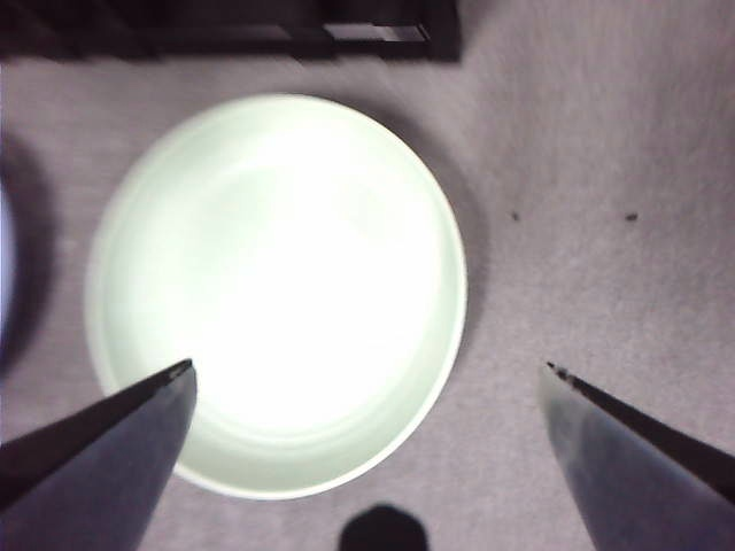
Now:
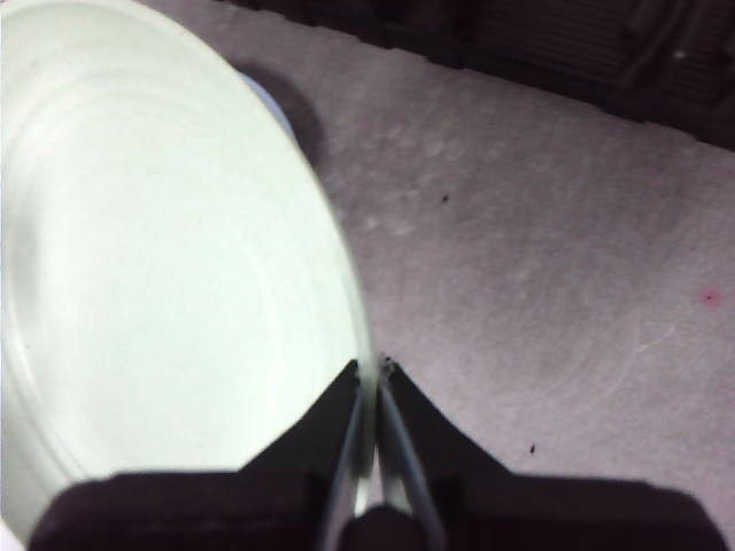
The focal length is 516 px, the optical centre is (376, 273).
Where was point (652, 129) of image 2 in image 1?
[340, 63]
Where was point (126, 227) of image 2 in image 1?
out of view
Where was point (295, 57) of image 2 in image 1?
out of view
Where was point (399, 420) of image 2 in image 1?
on the gripper
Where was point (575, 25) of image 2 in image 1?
out of view
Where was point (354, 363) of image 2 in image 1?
on the gripper
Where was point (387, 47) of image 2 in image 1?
[72, 61]
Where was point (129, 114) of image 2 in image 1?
out of view
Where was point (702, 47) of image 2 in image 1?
out of view
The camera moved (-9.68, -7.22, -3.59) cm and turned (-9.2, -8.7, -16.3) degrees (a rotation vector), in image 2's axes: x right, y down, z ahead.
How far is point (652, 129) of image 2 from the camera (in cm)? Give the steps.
Same point in image 1: (340, 63)
Lens distortion: small
With the camera's turn undone = (340, 63) rotated by (9.2, 8.7, 16.3) degrees = (497, -33)
Disparity in y = -33 − 129 = -162 px
Pixels from centre = -33 − 273 = -306 px
Depth = (focal length × move down − pixels from centre × move ahead) ÷ disparity = (516 × (-7.22) − (-306) × (-3.59)) ÷ (-162) = (-3725.52 − 1098.54) ÷ (-162) = -4824.06 ÷ (-162) = 29.8 cm
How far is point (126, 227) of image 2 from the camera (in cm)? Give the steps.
Same point in image 1: out of view, so can't triangulate
Depth by eye ≈ 18.0 cm
